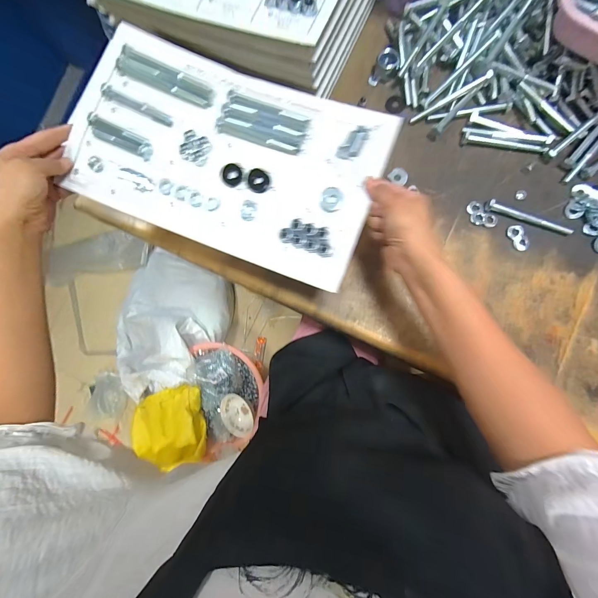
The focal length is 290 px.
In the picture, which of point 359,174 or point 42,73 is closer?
point 359,174

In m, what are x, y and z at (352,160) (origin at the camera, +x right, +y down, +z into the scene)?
(0.065, -0.169, 0.361)

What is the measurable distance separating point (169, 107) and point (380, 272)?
0.359 metres

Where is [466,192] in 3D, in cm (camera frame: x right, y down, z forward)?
(24.7, -15.7, 43.4)

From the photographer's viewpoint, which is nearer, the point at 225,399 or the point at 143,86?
the point at 143,86

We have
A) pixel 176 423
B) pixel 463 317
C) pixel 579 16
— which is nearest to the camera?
pixel 463 317

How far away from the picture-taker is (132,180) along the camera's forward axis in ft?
1.234

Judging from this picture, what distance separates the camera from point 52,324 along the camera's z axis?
1.214m

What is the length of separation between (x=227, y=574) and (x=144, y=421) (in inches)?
40.99

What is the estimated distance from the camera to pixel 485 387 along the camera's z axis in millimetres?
279

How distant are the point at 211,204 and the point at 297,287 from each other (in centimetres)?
16.6

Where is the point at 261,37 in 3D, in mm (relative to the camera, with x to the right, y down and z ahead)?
(-47, -329, 371)

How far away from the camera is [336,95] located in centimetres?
46.2

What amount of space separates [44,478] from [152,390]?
89.5 centimetres

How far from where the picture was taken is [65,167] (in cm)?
36.4

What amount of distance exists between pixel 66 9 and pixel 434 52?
61.75 inches

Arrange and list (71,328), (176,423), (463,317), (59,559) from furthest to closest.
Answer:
(71,328)
(176,423)
(463,317)
(59,559)

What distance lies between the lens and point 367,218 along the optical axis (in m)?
0.349

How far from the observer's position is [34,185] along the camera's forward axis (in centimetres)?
32.6

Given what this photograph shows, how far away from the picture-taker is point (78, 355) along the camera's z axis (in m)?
1.253

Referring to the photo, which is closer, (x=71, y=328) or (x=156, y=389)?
(x=156, y=389)

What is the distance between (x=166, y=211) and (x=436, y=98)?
16.81 inches

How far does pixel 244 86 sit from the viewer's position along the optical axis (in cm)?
38.7
